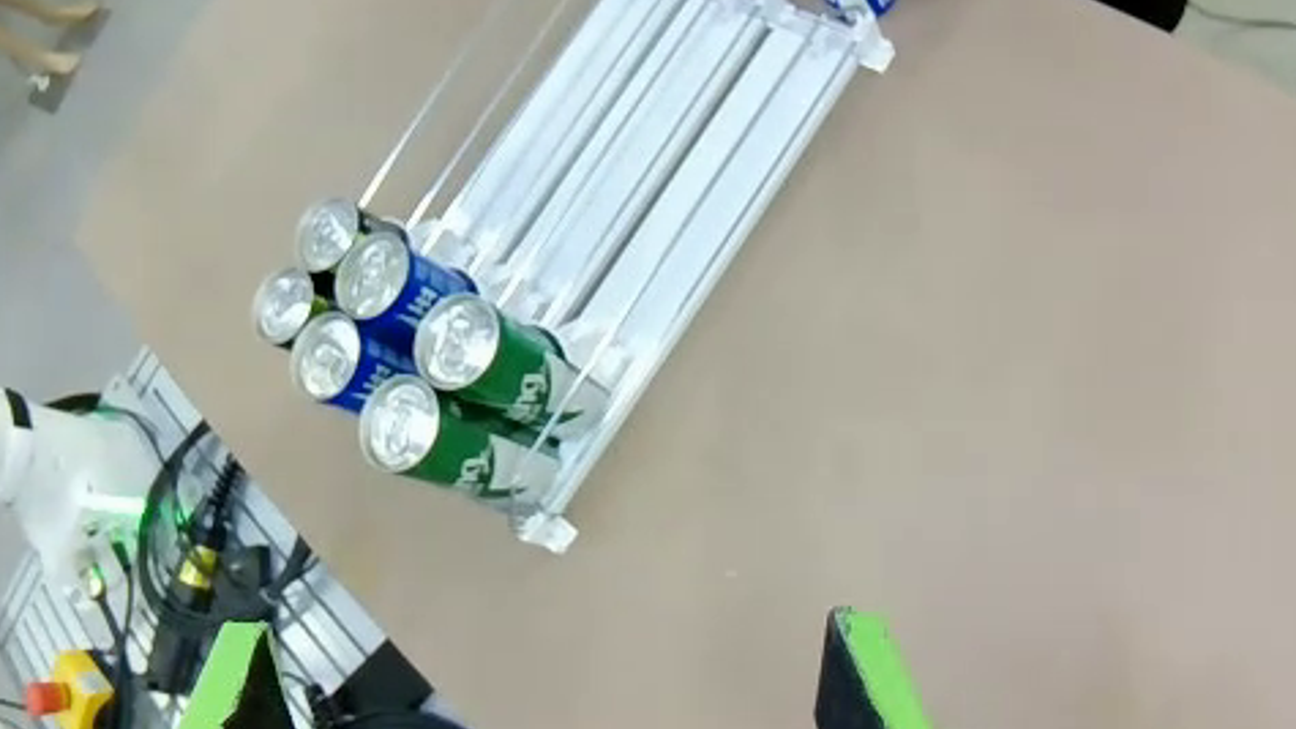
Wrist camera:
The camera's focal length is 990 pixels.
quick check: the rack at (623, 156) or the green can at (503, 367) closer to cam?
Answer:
The green can
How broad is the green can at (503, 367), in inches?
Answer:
1.9 inches
